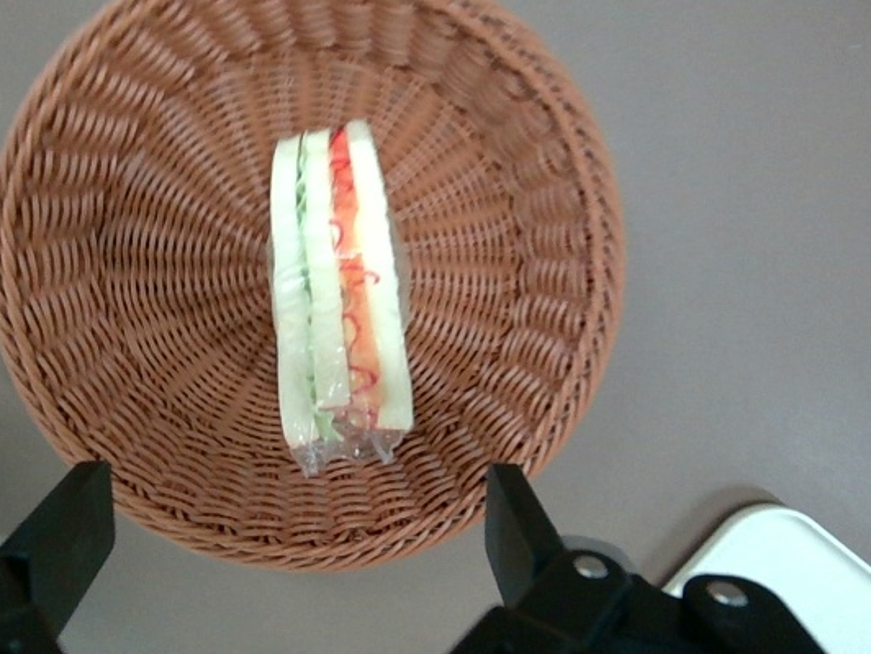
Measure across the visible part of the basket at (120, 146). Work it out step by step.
True span ≈ 28.9 cm
Edges: (64, 458), (544, 50)
Span in the image = √((544 − 64)² + (458 − 50)²) = 630 px
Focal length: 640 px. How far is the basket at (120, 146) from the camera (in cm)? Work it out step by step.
Distance from the camera = focal length × true span ÷ span in the image = 640 × 28.9 ÷ 630 = 29.4 cm
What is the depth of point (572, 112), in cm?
27.9
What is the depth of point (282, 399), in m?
0.230
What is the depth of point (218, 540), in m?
0.309
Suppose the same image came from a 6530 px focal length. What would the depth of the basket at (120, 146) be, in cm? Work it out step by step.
Distance from the camera = focal length × true span ÷ span in the image = 6530 × 28.9 ÷ 630 = 299.6 cm
